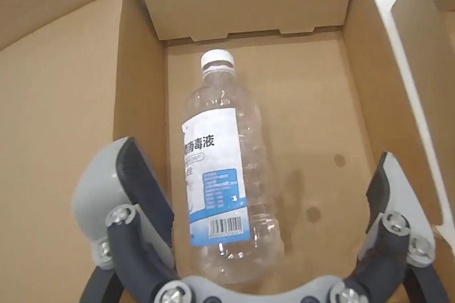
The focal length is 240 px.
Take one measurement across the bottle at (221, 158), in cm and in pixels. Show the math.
Physical size ≈ 18.1 cm
Opposite edges: (203, 53), (243, 282)
Apparent size = √((243 - 203)² + (282 - 53)²) = 232 px
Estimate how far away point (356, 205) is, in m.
0.217
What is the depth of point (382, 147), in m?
0.213
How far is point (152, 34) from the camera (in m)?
0.238
